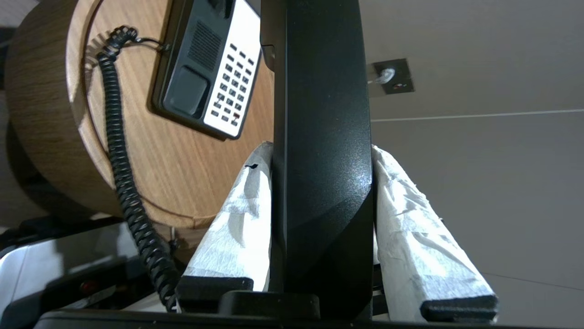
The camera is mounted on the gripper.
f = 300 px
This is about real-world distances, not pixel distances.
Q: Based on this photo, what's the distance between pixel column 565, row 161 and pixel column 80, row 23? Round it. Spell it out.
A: one hundred ten centimetres
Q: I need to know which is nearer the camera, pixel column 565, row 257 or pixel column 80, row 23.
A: pixel column 80, row 23
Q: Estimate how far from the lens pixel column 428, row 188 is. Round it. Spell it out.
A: ninety-six centimetres
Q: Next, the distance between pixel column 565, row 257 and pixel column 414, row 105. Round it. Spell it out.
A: fifty-seven centimetres
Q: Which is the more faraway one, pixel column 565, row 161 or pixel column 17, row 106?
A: pixel column 565, row 161
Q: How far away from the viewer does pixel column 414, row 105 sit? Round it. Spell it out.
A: ninety-six centimetres
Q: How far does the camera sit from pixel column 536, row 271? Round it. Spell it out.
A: seventy-nine centimetres
